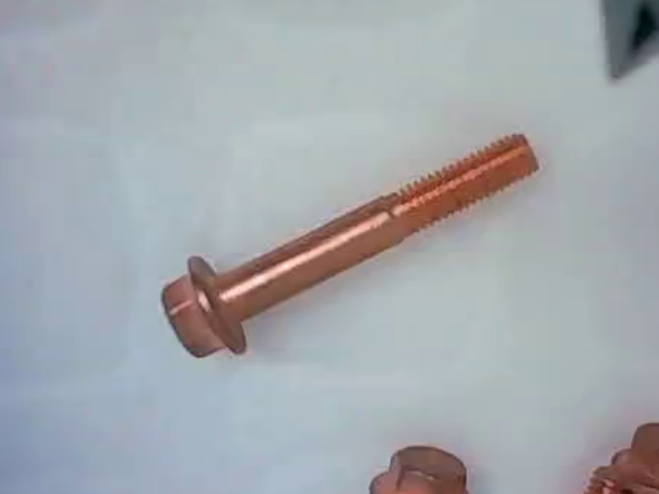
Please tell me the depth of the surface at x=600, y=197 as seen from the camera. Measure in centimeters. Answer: Approximately 18.8 centimeters.
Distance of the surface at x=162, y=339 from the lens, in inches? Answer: I'd estimate 7.7 inches.
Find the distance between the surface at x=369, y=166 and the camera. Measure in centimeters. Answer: Close to 18.9 centimeters.
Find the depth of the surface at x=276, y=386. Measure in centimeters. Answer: Maybe 19.5 centimeters.
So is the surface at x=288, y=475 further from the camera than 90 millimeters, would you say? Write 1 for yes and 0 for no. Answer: 1
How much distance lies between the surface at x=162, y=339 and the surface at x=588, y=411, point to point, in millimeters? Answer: About 123 millimeters, straight-line.
